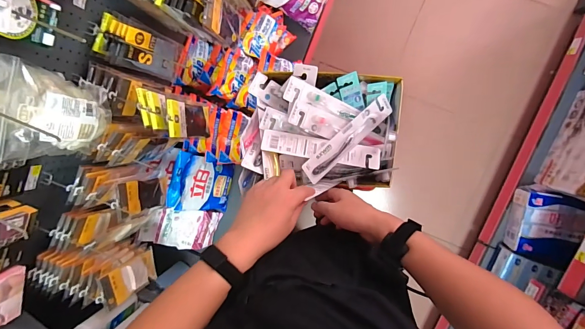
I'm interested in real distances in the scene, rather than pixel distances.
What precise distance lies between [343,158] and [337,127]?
0.211ft

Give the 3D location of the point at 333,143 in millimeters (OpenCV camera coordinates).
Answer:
(81, -41, 645)

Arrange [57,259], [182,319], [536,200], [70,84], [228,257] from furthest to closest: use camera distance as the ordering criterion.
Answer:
[536,200] → [57,259] → [70,84] → [228,257] → [182,319]

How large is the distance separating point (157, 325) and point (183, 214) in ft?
3.087

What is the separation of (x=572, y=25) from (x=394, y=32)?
2.557 feet

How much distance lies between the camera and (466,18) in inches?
59.78

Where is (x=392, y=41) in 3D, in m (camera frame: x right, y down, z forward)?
(0.563, -0.689, 1.830)

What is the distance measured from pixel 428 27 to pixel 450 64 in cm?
22.3

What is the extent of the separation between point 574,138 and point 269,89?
102.0 centimetres

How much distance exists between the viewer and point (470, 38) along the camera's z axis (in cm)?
153.6

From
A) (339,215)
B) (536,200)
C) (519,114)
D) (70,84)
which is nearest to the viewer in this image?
(339,215)

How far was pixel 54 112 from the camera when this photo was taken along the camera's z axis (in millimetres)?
580

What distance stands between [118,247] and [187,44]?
0.733 meters

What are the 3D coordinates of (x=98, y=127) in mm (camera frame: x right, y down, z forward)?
(-392, -75, 660)

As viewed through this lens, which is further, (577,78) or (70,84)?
(577,78)

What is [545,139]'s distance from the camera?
45.72 inches

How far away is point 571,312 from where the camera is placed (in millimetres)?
840

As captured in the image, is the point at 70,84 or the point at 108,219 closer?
the point at 70,84

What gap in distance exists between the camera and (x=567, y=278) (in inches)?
34.48

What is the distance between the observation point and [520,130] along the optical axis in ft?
4.402

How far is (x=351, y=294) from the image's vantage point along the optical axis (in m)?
0.379

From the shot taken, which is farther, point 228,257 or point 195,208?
point 195,208

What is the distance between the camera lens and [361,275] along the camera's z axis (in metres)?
0.462
